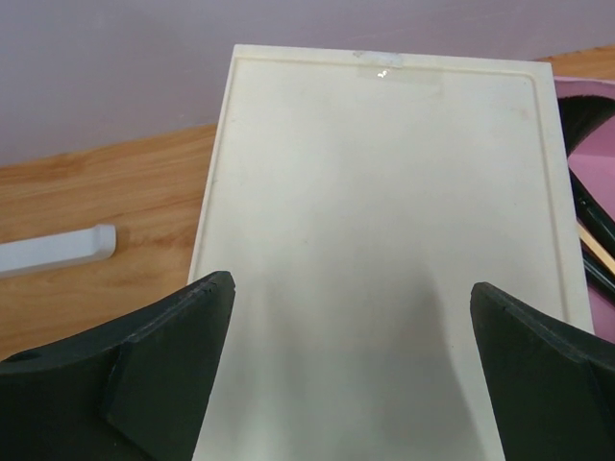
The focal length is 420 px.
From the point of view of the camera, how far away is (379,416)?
15.4 centimetres

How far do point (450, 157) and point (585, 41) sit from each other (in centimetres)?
46.2

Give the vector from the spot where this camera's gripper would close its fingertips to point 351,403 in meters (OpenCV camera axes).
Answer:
(0.001, 0.046, 0.008)

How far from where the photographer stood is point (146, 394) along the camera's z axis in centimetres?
9.2

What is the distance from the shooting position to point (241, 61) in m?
0.223

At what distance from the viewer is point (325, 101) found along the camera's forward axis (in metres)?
0.210

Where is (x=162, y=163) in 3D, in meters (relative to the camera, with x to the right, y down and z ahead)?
(-0.160, -0.075, 0.485)

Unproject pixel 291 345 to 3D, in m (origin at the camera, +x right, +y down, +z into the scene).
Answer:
(-0.006, 0.046, 0.167)

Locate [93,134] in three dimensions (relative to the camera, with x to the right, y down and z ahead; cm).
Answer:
(-23.2, -10.5, 48.1)

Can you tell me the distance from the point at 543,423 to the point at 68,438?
0.303 feet

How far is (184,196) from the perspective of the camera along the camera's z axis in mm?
467

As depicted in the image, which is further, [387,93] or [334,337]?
[387,93]

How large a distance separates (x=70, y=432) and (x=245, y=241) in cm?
12.0

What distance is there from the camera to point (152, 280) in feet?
1.428

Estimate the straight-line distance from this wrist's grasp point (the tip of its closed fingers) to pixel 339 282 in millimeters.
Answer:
27

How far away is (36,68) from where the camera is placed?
0.393 m

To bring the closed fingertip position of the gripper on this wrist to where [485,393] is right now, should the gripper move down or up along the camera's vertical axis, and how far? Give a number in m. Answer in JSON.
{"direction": "down", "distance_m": 0.043}

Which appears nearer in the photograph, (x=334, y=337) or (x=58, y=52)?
(x=334, y=337)

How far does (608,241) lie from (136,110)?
17.60 inches

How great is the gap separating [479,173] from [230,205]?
0.117 metres

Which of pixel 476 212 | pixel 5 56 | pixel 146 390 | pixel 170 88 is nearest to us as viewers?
pixel 146 390

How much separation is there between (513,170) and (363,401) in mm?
125

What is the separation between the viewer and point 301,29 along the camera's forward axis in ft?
1.322

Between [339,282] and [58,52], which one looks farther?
[58,52]

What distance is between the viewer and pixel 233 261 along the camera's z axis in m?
0.182

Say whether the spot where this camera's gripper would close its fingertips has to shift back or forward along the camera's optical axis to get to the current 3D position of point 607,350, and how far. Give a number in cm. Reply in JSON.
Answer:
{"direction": "back", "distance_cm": 6.9}

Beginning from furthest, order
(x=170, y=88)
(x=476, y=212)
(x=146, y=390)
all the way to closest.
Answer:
(x=170, y=88) > (x=476, y=212) > (x=146, y=390)
